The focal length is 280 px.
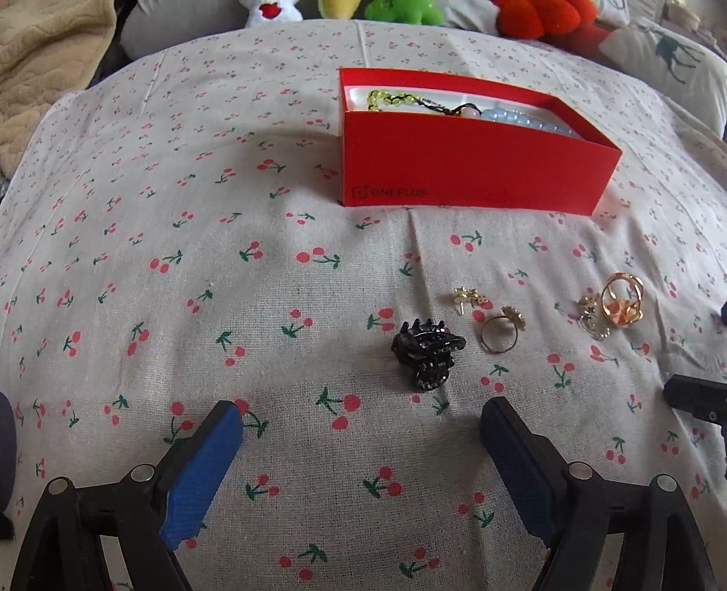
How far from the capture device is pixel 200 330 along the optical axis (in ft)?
0.432

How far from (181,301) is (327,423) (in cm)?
8.9

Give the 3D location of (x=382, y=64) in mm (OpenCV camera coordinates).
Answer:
(24, -303, 341)

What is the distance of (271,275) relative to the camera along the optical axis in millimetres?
146

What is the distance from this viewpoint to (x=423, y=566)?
78 mm

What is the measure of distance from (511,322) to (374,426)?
77mm

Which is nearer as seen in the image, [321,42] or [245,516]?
[245,516]

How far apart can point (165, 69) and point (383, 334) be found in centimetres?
51.0

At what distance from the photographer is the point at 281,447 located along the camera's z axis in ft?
0.342

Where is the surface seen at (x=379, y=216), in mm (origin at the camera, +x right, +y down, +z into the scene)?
(8, -47, 173)

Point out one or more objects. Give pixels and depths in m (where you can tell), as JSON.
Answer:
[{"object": "big gold ring", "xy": [624, 301]}, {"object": "silver ring", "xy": [593, 318]}, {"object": "gold earring", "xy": [466, 296], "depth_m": 0.146}, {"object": "red box", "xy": [473, 159], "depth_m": 0.162}, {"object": "cherry-print sheet", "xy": [181, 227], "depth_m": 0.166}]

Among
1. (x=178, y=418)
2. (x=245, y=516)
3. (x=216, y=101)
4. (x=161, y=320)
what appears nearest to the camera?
(x=245, y=516)

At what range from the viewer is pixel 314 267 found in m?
0.150

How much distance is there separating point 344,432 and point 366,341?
1.49 inches

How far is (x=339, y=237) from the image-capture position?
0.161 m

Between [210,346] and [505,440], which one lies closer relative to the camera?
[505,440]

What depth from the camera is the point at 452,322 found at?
13.8 cm

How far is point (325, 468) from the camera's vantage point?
10.0 centimetres
